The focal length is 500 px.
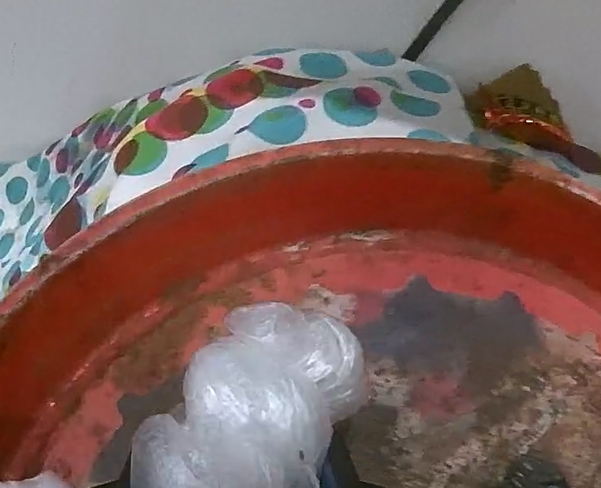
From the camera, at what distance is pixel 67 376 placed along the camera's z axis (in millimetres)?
146

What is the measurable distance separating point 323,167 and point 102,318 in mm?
92

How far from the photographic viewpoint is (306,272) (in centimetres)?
18.3

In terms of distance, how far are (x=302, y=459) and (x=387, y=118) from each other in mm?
158

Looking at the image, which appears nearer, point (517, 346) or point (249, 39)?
point (517, 346)

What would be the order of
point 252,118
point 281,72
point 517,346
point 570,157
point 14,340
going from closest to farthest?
point 14,340 < point 517,346 < point 252,118 < point 281,72 < point 570,157

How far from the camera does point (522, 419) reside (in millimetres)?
151

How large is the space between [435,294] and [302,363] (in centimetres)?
8.9

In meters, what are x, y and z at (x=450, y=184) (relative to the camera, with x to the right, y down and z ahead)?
(0.056, -0.023, 0.181)

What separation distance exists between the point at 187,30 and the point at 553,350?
0.842 ft

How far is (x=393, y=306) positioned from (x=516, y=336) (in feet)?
0.161

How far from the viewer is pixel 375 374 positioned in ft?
0.521

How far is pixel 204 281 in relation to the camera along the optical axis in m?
0.177

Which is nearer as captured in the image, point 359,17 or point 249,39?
point 359,17

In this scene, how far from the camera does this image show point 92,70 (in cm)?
30.8

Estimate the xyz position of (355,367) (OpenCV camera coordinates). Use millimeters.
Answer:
(14, 30, 117)

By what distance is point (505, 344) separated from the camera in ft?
0.555

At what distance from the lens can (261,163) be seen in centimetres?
16.6

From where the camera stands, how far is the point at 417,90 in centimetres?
23.3

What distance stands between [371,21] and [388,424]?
207 millimetres

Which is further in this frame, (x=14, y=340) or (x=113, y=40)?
(x=113, y=40)

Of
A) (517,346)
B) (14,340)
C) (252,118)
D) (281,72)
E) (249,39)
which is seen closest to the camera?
(14,340)

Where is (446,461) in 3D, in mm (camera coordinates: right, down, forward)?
(48, 67, 141)
